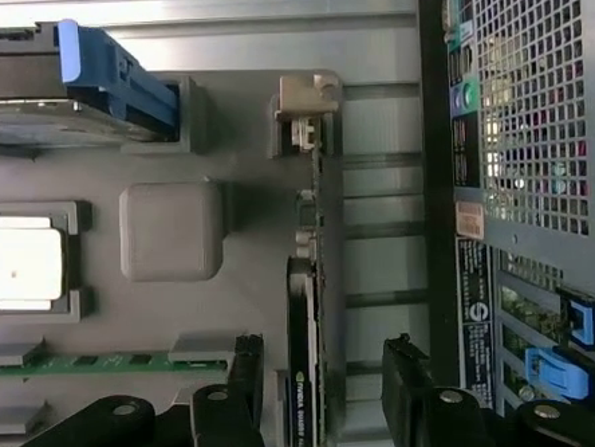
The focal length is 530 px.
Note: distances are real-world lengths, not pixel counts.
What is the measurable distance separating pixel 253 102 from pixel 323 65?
4.6cm

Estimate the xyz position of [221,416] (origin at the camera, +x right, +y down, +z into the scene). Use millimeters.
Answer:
(-14, 35, 99)

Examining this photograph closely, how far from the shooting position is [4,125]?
0.185 meters

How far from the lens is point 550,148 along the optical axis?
183 mm

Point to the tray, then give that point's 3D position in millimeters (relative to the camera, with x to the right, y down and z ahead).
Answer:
(251, 306), at (-26, 47, 303)

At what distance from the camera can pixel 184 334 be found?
302mm

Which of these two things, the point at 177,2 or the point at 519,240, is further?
the point at 177,2

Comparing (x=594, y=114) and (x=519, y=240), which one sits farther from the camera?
(x=519, y=240)

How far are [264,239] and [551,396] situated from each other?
6.43 inches

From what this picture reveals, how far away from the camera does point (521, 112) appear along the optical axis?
202mm

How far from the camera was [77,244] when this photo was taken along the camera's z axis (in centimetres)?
29.1

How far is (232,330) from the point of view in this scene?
0.304 m

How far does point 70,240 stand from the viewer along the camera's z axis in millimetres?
286

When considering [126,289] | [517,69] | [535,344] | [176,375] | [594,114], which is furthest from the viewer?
[126,289]

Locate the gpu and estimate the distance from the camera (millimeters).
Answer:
(303,377), 228 millimeters

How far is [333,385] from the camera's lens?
1.001 feet

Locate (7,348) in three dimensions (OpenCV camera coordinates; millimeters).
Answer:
(-156, 67, 287)

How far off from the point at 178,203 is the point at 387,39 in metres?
0.192

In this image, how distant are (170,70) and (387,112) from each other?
0.413 feet
